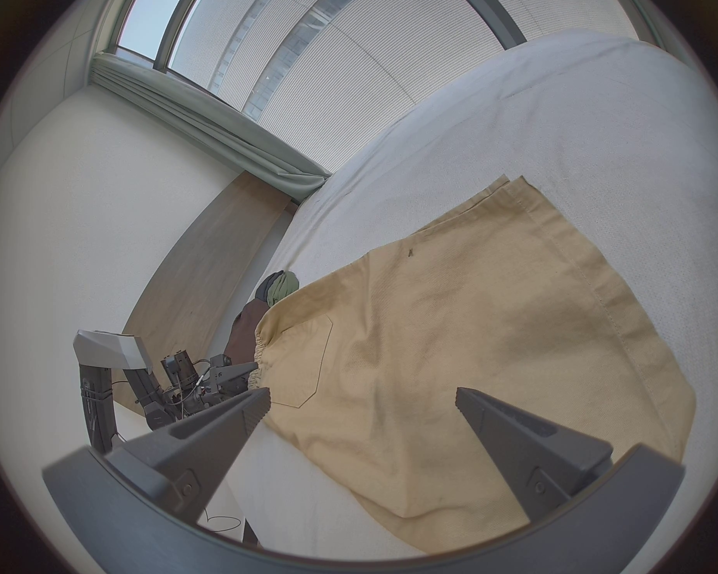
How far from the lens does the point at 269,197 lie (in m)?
1.198

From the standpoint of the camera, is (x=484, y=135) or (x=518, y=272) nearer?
(x=518, y=272)

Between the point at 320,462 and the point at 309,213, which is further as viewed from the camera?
the point at 309,213

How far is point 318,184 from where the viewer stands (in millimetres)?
1135

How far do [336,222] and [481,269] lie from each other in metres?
0.420

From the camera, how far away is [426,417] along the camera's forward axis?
4.61 inches

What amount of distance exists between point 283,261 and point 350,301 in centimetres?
58.4

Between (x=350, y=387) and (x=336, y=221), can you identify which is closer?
(x=350, y=387)

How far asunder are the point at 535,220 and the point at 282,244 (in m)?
1.004

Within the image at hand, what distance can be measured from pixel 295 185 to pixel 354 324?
3.985 ft

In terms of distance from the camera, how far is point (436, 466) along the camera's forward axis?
0.089 meters

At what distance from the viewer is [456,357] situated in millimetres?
133

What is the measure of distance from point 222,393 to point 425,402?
316 mm

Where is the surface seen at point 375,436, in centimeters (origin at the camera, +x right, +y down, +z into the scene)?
(1.2, 10.9, 12.5)

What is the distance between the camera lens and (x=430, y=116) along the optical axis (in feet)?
1.530

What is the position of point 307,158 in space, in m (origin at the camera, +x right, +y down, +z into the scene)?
(-0.313, -0.771, 1.068)

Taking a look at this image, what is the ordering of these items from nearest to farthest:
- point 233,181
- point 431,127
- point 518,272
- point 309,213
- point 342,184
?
point 518,272
point 431,127
point 342,184
point 309,213
point 233,181

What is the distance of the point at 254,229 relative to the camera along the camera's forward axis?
1.080 metres

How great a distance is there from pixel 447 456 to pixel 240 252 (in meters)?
1.173

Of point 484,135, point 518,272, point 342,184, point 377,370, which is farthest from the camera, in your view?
point 342,184

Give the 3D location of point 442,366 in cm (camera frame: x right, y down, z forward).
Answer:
(6.2, 5.9, 13.6)

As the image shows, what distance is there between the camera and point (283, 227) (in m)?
1.226

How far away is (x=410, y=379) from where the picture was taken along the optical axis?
144mm
